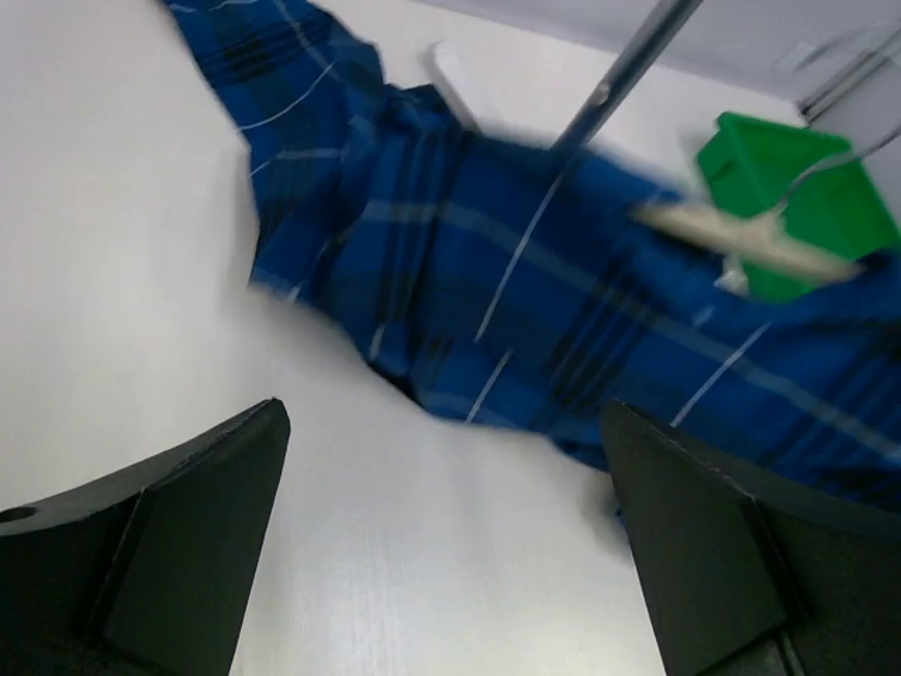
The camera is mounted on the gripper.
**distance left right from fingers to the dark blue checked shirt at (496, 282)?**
right 2.6 cm

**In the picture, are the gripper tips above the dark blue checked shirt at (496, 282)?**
no

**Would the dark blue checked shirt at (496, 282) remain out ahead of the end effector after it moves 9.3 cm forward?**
yes

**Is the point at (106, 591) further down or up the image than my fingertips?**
down

